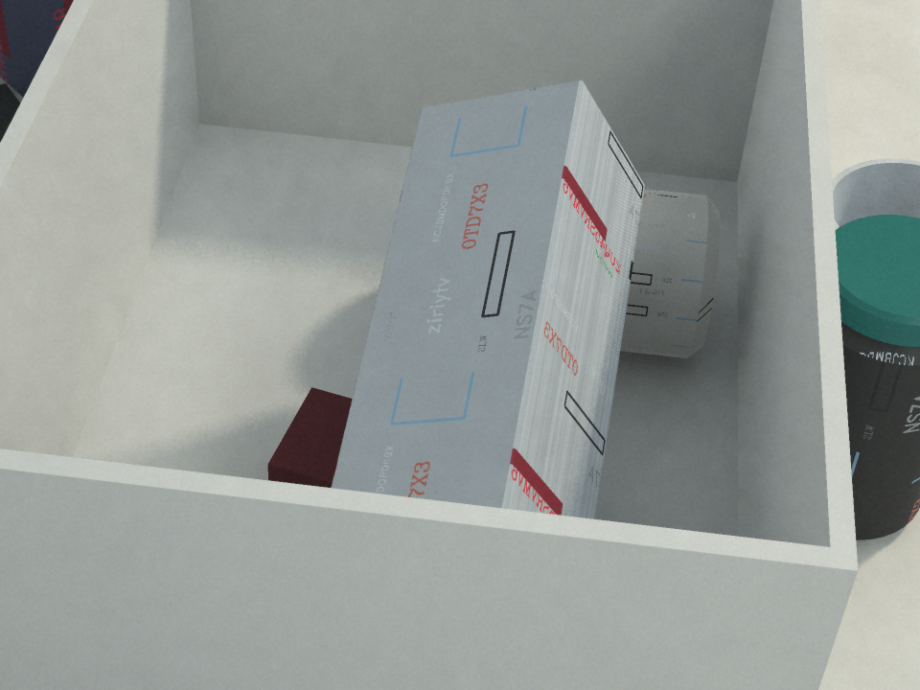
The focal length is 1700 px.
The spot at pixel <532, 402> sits 0.59 m from the camera.
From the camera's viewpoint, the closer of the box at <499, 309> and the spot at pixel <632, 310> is the box at <499, 309>.
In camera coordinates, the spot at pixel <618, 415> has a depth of 0.76 m.
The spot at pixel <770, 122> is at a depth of 0.77 m.
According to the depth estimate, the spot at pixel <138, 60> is 0.76 m from the camera.
